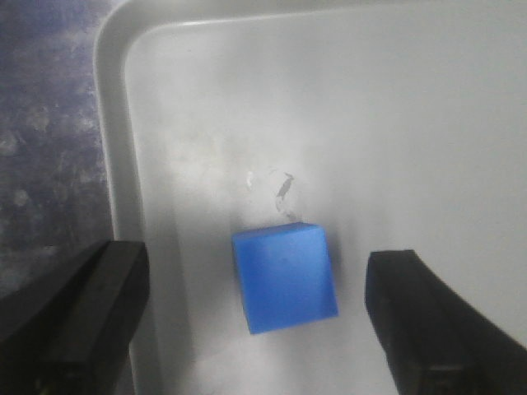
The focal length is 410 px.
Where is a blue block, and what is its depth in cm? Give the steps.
Position in the image: (282, 261)
Edges: (241, 284), (330, 268)
Size in the image = sqrt((330 - 241)**2 + (284 - 268)**2) = 90 px
True size ~ 3.6 cm
Depth = focal length * true size / size in the image = 410 * 3.6 / 90 = 16.4 cm
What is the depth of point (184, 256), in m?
0.188
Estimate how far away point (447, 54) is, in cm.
21.3
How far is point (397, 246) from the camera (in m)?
0.204
